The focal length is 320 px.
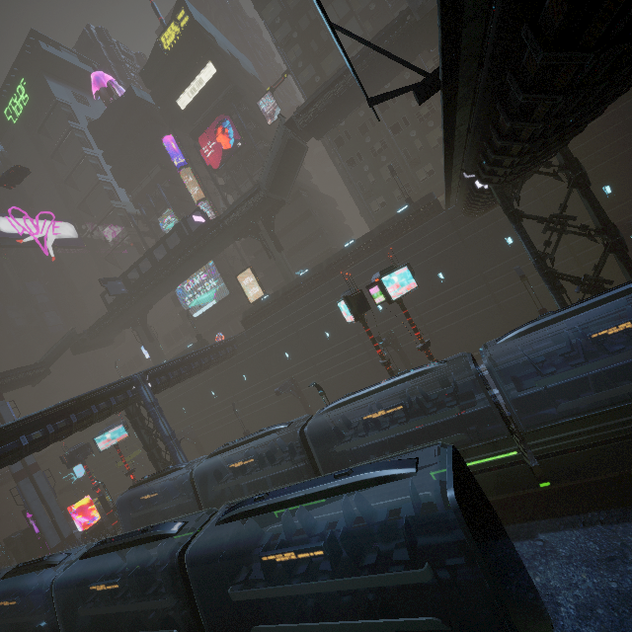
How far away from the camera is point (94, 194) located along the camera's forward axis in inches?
2496

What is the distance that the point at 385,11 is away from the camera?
3512cm

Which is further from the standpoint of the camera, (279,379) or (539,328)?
(279,379)

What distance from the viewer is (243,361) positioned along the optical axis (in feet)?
122

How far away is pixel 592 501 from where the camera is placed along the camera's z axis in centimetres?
1084

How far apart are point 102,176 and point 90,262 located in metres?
17.6

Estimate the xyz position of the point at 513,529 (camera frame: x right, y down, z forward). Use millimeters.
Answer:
(7103, 7669, 11336)

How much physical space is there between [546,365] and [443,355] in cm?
1707

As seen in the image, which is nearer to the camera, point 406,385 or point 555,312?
point 555,312

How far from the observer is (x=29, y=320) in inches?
2884

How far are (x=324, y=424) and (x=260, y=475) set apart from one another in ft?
13.7

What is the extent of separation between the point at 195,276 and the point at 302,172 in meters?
24.9

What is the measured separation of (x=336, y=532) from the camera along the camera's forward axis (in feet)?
29.2

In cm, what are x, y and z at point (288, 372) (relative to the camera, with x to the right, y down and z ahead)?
(-301, 629, 3500)

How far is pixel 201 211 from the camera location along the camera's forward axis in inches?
1432

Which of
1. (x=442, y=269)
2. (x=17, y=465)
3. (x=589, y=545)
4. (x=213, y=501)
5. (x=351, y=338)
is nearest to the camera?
(x=589, y=545)

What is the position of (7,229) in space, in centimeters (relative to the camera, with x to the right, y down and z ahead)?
(-5414, -1516, 5544)

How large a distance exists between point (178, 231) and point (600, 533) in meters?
41.5

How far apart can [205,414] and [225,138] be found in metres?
36.8

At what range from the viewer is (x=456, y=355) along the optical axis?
28.3 meters

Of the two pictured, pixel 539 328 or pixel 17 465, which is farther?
pixel 17 465

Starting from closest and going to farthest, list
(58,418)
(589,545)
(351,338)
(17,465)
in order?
(589,545) < (58,418) < (351,338) < (17,465)

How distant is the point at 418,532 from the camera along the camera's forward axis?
7.57 m
